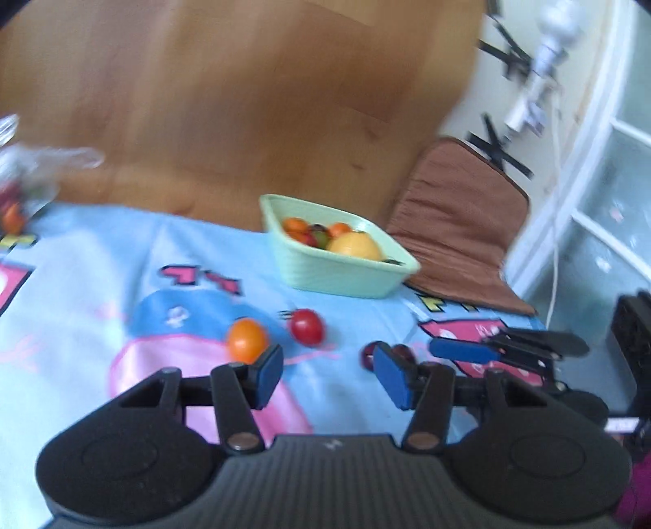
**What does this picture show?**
A black gripper with blue pads faces a few small tomatoes and a pale green container of fruit on a blue cartoon-print cloth, with a brown pad leaning behind it.

**From where the camera is, is the surface at [379, 396] the more distant one compared to the surface at [564, 389]?**
yes

**Is the surface at [545, 390] nearer to the point the photo was taken from than the red tomato at [307, 326]?**
yes

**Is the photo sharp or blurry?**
The photo is somewhat soft and blurry overall.

**i need the depth for the orange tomato at [247, 340]
(in centimetres) Roughly is fine.**
about 19 cm

